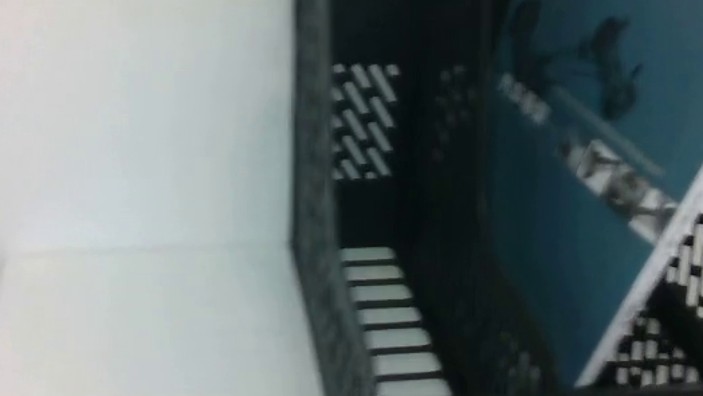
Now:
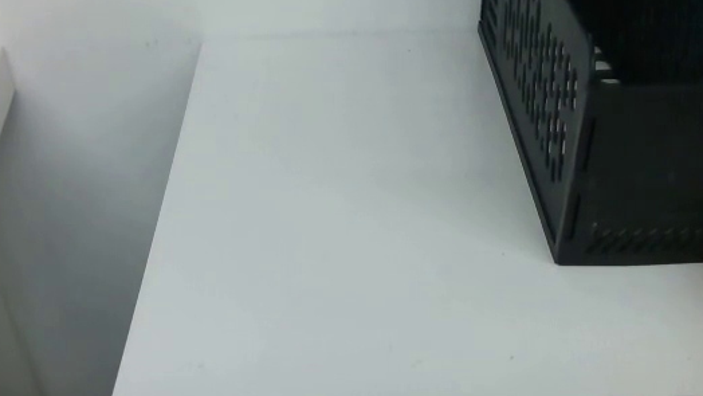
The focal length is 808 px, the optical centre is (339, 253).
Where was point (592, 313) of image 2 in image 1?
out of view
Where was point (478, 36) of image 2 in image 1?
[290, 254]
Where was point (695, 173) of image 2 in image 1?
out of view
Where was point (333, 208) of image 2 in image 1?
out of view
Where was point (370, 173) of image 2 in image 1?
out of view
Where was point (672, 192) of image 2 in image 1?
out of view
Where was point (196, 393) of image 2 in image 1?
out of view
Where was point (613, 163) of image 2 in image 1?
out of view
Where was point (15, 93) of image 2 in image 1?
out of view
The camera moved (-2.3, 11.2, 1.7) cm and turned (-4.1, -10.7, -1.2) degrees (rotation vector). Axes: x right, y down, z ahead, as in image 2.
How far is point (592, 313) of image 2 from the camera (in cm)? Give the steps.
In image 1: out of view, so can't triangulate
Depth: about 36.4 cm
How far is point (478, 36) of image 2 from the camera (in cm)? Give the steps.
In image 1: (290, 254)
Lens distortion: small
With the camera's turn undone = (290, 254) rotated by (4.1, 10.7, 1.2) degrees = (442, 196)
Disparity in y = 196 - 36 = 160 px
Pixels from centre = 196 - 253 = -57 px
Depth = (focal length * move down - pixels from centre * move ahead) / disparity = (808 * 11.2 - (-57) * 1.7) / 160 = (9049.6 - (-96.9)) / 160 = 9146.5 / 160 = 57.2 cm
